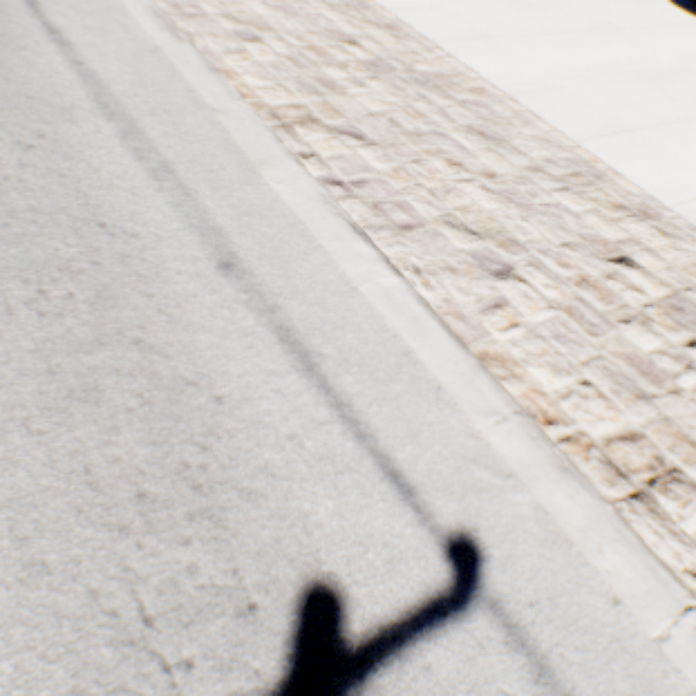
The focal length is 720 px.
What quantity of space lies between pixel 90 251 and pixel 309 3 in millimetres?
5574

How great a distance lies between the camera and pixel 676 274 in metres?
5.92

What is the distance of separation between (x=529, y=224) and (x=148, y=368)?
11.1ft

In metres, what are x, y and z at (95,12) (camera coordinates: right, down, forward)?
(-2.78, -3.69, 7.41)

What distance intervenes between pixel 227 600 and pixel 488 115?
228 inches

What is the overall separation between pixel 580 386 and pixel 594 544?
114 centimetres

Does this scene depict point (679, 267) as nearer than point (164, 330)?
No

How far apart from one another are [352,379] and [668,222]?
3876mm

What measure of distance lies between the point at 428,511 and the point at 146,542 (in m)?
1.41

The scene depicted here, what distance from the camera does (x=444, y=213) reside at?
5.83m

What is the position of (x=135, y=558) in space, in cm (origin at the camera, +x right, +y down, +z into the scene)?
(-97, 93, 347)

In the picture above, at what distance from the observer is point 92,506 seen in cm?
359

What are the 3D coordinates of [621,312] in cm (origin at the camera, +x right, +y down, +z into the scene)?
(204, -29, 534)

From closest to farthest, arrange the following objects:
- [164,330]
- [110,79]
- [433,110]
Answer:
[164,330] < [110,79] < [433,110]

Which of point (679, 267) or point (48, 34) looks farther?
point (48, 34)

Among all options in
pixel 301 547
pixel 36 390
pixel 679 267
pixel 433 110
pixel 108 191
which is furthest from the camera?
pixel 433 110

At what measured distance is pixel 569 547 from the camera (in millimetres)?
3934

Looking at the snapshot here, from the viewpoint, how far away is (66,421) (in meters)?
3.88

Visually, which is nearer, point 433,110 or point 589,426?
point 589,426

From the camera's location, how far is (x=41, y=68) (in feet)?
20.8

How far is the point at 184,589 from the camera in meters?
3.42

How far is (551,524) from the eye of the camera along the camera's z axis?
4.01m

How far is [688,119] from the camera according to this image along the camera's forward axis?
841cm
